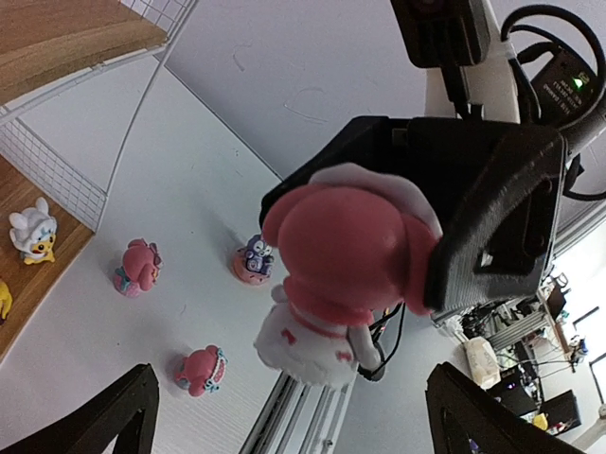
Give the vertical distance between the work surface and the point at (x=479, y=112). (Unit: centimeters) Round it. It's 35 centimetres up.
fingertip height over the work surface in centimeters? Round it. The drop is 25 centimetres.
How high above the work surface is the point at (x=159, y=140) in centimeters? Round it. It's 0 centimetres up.
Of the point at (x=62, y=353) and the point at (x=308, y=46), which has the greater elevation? It's the point at (x=308, y=46).
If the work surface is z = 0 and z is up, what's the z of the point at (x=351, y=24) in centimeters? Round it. It's 32 centimetres up.
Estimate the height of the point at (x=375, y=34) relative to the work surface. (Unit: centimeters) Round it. It's 34 centimetres up.
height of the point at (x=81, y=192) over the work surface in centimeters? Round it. Its height is 6 centimetres.
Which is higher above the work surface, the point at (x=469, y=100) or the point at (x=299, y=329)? It's the point at (x=469, y=100).
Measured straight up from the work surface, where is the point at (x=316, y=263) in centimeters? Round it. It's 29 centimetres up.
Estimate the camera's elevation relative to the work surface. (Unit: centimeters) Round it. It's 33 centimetres up.
